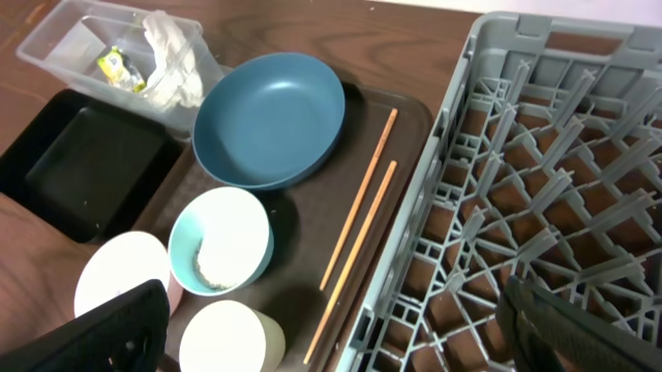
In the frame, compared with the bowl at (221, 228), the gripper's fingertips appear lower.
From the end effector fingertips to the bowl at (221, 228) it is 340mm.
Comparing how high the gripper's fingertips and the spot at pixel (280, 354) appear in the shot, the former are higher.
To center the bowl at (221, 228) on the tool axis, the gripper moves 131mm to the left and 148mm down.
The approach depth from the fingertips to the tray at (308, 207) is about 285mm.
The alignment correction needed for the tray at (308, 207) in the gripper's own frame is 25mm to the left and 122mm down.
